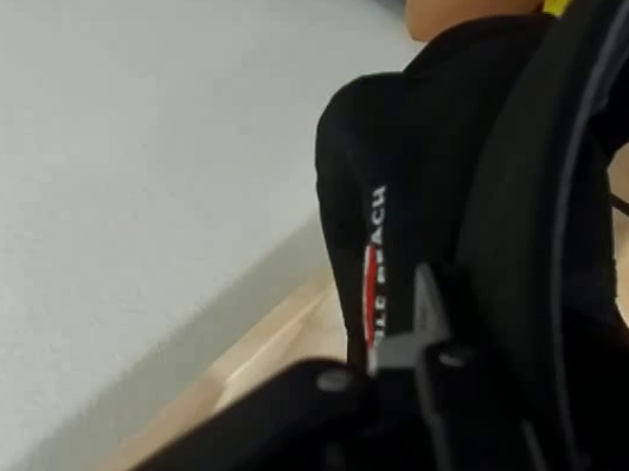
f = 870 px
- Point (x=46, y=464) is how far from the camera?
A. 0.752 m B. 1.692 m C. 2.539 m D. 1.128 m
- A.
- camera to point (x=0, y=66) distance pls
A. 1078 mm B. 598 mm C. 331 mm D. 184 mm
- A.
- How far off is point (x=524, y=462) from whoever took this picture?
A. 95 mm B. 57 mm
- A.
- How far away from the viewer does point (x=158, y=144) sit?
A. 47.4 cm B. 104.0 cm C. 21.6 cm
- B.
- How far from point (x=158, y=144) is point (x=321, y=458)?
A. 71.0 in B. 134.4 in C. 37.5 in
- C.
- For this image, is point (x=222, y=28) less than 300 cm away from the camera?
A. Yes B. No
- A.
